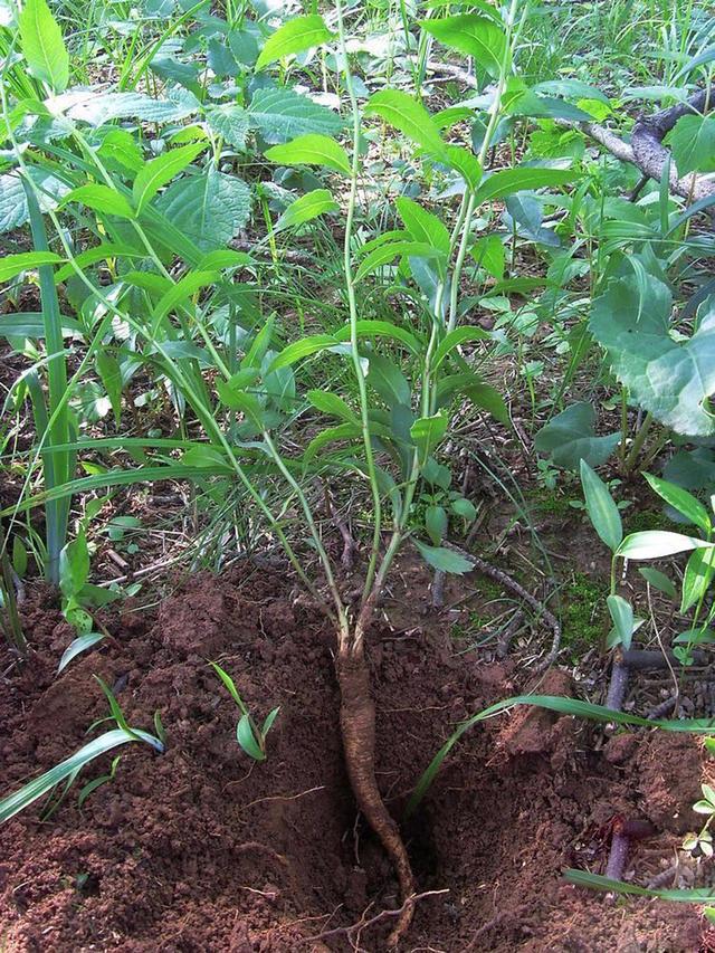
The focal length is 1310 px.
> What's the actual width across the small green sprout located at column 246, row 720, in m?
0.035
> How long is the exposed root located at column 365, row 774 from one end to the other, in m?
0.225
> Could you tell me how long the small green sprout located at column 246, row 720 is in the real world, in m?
0.081
